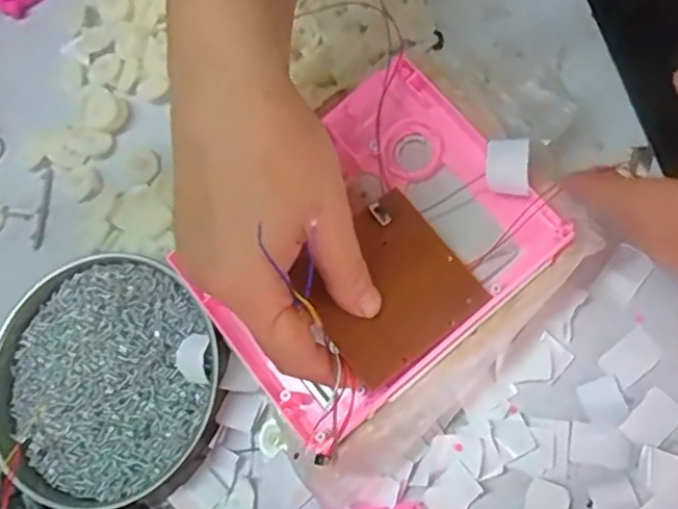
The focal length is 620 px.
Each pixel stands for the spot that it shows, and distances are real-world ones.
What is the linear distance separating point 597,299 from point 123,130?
31.0 cm

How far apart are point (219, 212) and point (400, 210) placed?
0.332 ft

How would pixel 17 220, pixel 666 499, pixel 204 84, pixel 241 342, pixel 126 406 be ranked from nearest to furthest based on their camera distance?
pixel 204 84
pixel 666 499
pixel 241 342
pixel 126 406
pixel 17 220

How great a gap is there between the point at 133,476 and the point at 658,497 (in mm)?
272

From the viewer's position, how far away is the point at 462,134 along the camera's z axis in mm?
323

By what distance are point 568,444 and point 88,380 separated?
0.265 meters

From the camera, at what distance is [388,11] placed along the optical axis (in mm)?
386

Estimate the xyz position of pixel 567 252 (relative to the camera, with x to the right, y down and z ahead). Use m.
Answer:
(0.109, -0.001, 0.284)

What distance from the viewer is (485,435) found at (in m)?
0.304

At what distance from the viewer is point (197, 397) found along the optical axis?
35.7cm

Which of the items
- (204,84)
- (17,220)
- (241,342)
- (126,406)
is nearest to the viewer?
(204,84)

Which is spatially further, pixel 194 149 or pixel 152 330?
pixel 152 330

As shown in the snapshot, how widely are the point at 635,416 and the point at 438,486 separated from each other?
0.106 meters

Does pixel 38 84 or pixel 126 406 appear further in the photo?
pixel 38 84

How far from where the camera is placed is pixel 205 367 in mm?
352

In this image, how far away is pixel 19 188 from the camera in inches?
17.19

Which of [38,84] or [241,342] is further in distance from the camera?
[38,84]

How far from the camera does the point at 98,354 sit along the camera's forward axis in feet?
1.232

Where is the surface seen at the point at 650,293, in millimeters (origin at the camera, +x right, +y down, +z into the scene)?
(162, 20, 301)

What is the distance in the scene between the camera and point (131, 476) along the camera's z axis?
1.150ft

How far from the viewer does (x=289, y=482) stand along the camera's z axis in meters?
0.334

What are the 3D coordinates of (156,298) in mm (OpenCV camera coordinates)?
(-98, 26, 373)

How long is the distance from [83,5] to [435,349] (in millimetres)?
339
